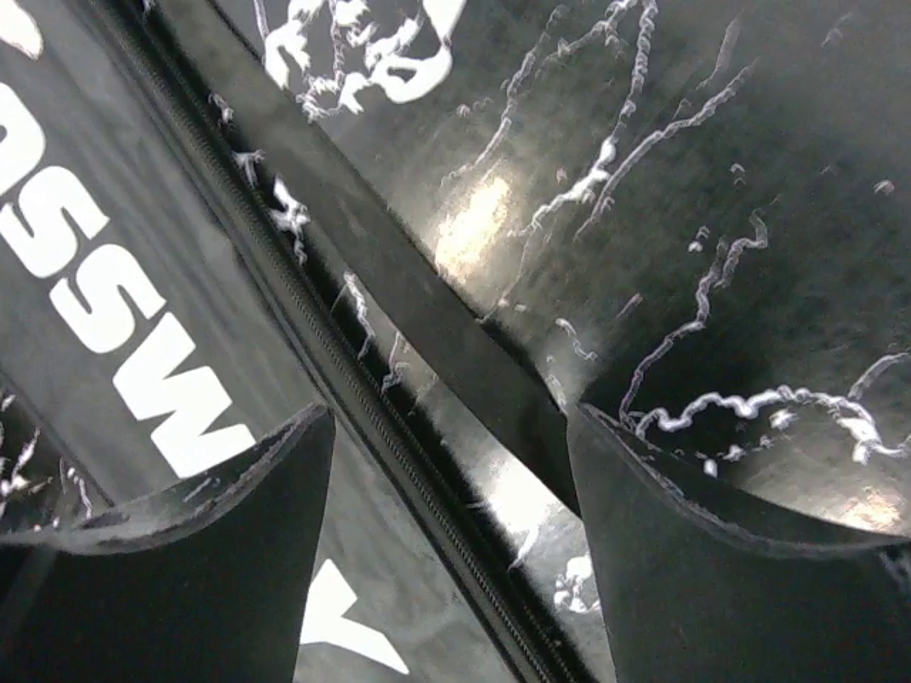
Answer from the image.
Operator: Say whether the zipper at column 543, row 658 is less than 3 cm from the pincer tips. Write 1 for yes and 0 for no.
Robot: 0
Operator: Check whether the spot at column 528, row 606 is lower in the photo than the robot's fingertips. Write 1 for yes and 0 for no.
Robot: 1
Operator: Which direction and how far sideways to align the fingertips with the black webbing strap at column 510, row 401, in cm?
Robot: 1.6 to the right
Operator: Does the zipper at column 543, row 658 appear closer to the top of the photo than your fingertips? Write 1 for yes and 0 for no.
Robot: 0
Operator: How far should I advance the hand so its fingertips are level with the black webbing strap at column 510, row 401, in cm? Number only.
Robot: 1.0
